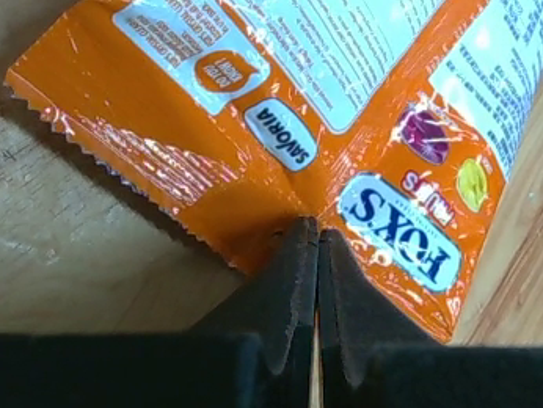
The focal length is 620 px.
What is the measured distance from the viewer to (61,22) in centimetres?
10.3

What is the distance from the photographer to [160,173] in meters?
0.118

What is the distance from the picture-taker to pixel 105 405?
1.34 inches

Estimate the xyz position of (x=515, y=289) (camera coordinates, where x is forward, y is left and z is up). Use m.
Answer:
(0.220, -0.089, -0.031)

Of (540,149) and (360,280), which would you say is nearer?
(360,280)

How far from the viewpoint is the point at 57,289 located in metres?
0.118

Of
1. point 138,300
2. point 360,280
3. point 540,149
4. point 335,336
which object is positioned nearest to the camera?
point 335,336

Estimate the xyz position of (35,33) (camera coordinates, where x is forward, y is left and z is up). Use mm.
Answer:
(113, 43, 31)

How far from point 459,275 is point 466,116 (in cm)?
4.3

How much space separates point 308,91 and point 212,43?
0.023m

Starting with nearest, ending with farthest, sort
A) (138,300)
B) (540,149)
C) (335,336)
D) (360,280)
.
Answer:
(335,336)
(360,280)
(138,300)
(540,149)

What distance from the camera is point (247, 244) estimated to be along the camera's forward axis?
134 mm

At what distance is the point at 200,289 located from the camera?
137mm

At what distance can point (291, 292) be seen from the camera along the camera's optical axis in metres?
0.100

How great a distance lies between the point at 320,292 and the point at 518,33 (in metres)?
0.111

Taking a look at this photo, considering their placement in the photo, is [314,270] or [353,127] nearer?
[314,270]

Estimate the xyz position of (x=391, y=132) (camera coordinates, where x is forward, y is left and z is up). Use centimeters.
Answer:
(14.7, -2.9, 1.7)

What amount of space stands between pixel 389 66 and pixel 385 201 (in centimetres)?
3.4

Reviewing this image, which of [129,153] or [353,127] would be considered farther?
[353,127]

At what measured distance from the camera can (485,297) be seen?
0.681ft

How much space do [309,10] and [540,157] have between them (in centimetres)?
14.8

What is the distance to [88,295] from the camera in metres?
0.122

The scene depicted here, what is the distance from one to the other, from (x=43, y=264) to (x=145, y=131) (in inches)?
1.21
